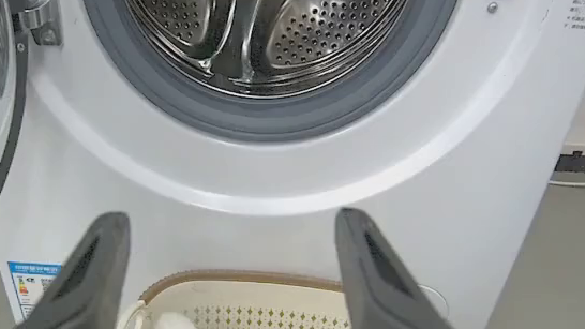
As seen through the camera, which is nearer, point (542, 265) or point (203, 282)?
point (203, 282)

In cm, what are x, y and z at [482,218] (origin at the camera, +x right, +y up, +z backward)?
(20.0, -5.8, -57.0)

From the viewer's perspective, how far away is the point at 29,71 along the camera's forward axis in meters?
0.48

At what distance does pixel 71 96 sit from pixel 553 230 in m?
0.87

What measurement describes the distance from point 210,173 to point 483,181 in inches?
11.03

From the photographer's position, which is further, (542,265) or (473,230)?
(542,265)

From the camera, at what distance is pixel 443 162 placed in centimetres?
53.4

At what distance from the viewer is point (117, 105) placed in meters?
0.51

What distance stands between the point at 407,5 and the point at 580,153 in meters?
0.84

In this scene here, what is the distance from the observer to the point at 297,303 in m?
0.60

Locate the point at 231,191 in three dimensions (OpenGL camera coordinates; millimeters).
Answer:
(-66, -30, -561)

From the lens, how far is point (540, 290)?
33.32 inches

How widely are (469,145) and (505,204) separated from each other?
3.36 inches

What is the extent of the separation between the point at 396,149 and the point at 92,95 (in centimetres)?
30.9

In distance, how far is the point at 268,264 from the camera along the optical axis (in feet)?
1.95

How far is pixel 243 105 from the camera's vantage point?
1.751ft

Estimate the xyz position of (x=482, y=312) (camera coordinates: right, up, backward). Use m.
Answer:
(0.229, -0.181, -0.644)

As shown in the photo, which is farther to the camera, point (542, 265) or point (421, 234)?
point (542, 265)

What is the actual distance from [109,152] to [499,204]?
1.340 feet

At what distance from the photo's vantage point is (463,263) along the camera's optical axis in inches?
23.68

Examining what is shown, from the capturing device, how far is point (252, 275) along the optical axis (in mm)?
589
